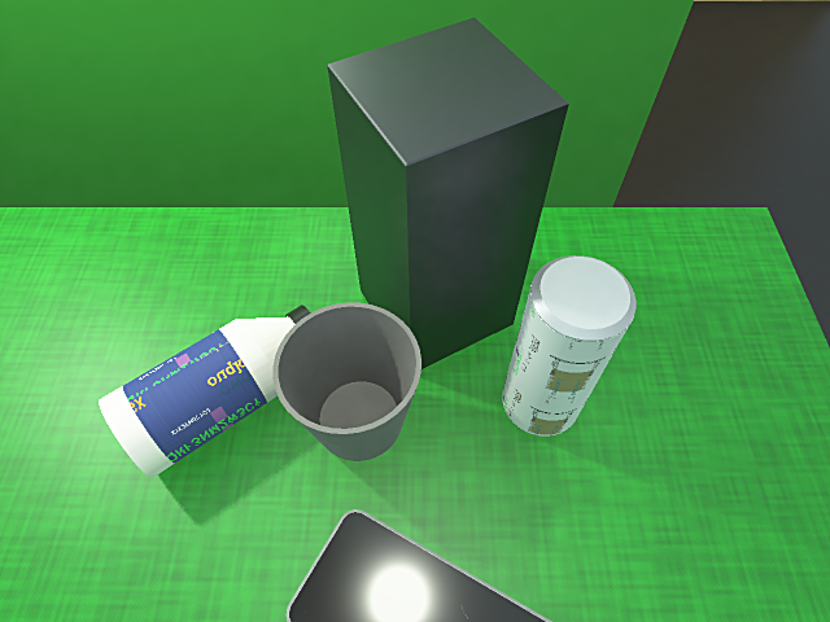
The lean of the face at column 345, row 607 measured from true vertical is 90°.
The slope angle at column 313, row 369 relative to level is 81°.
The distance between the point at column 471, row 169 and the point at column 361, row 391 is 19 centimetres.
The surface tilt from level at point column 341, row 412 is 0°.
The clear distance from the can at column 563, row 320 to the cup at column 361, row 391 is 6 centimetres.
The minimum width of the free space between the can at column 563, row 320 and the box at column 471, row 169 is 4 centimetres.
